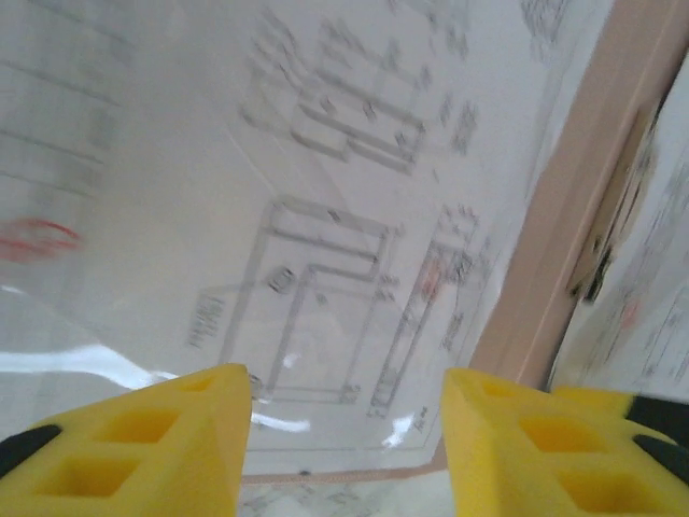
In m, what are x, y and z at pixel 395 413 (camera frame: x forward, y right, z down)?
(0.184, 0.023, 0.068)

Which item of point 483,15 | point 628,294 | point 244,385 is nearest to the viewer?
point 244,385

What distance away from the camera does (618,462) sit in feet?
0.191

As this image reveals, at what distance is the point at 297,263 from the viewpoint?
0.466 ft

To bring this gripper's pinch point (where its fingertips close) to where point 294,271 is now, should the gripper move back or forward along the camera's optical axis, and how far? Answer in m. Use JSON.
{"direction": "forward", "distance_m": 0.047}

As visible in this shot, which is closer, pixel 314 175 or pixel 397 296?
pixel 314 175

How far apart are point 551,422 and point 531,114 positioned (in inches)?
5.39

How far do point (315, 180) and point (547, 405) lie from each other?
9.3cm

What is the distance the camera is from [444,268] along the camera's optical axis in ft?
0.563

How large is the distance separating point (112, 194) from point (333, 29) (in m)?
0.079

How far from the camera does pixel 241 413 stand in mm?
89

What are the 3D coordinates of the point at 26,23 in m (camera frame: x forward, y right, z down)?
(0.095, -0.072, -0.053)

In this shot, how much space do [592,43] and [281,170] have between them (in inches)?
5.68

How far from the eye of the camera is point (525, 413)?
0.071 metres

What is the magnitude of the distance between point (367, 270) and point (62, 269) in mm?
95

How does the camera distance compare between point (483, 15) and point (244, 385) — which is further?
point (483, 15)

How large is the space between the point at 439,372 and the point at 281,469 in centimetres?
7.8

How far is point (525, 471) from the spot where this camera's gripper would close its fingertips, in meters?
0.046

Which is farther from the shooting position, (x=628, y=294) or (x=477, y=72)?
(x=628, y=294)

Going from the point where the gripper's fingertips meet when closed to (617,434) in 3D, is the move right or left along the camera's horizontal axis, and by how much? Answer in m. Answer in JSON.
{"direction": "right", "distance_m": 0.041}

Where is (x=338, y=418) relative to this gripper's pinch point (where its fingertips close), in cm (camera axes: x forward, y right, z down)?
(7.5, -0.3, 3.6)

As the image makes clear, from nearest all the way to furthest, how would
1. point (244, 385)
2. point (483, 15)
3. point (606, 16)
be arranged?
1. point (244, 385)
2. point (483, 15)
3. point (606, 16)

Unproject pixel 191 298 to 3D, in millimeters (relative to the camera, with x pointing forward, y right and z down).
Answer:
(129, -47, 13)

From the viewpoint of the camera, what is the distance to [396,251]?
159 mm

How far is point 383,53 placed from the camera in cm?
13.4

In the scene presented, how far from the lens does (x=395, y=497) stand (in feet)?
0.661

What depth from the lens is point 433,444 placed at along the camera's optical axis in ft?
0.661
